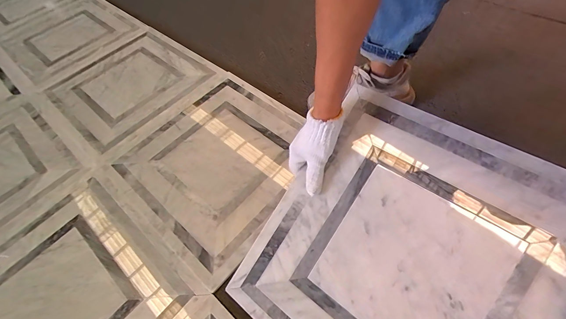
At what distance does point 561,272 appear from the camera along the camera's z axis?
32.8cm

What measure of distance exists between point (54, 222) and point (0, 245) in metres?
0.105

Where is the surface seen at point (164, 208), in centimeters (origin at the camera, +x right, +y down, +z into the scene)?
(-23.9, 9.8, 58.9)

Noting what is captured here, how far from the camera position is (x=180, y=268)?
0.521 metres

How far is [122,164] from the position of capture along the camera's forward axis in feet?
2.154

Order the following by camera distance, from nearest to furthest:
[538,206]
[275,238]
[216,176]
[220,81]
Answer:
1. [538,206]
2. [275,238]
3. [216,176]
4. [220,81]

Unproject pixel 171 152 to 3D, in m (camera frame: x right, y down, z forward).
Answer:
(-0.253, -0.015, 0.664)

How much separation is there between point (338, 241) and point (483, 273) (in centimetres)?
17.9

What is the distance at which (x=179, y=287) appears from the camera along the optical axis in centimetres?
50.4

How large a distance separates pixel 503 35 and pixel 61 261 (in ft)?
4.038

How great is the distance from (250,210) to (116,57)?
2.190 feet

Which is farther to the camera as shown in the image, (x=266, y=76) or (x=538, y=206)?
(x=266, y=76)

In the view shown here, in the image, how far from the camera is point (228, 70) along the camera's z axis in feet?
2.614

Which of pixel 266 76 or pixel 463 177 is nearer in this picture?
pixel 463 177

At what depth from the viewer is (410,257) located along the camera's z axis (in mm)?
387

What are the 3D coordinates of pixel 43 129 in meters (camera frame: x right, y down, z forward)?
(-0.621, -0.078, 0.757)

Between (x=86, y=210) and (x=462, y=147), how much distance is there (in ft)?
2.249

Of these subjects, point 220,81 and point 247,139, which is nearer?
point 247,139

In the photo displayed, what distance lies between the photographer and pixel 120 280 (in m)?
0.512

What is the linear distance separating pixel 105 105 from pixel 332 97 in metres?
0.653

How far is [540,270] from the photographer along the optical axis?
0.336 meters

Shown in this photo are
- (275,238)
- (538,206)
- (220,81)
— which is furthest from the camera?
(220,81)

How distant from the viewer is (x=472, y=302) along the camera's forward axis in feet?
1.153
